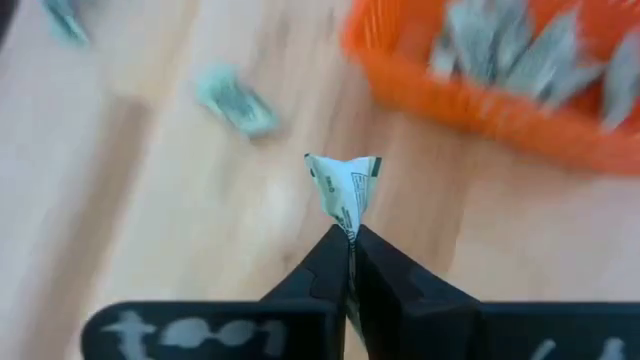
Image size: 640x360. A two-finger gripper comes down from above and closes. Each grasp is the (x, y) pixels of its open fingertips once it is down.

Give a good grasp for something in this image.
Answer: [[211, 136], [262, 77]]

